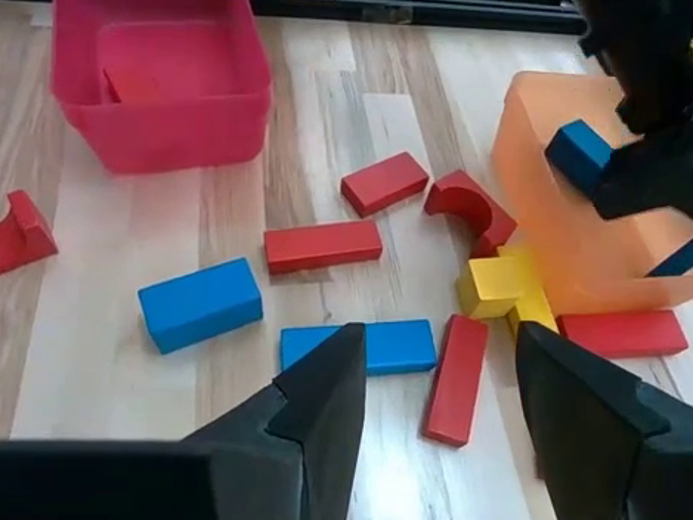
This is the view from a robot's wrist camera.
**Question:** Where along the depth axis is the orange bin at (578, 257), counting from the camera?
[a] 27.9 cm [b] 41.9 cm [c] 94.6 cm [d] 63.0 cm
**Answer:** [a] 27.9 cm

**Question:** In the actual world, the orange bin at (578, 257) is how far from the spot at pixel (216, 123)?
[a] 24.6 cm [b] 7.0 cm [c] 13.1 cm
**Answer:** [a] 24.6 cm

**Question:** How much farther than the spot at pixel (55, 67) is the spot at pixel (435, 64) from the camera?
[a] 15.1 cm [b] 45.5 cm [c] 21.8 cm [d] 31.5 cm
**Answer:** [a] 15.1 cm

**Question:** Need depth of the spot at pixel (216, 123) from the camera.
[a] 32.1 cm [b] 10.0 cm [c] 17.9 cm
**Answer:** [a] 32.1 cm

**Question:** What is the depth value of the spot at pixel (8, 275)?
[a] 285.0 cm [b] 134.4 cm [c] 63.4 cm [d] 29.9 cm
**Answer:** [d] 29.9 cm

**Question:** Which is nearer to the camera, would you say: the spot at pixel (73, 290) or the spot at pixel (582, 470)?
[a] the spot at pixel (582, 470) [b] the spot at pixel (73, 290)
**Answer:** [a] the spot at pixel (582, 470)

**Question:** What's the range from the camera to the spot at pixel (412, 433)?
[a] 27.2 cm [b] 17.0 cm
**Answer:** [a] 27.2 cm

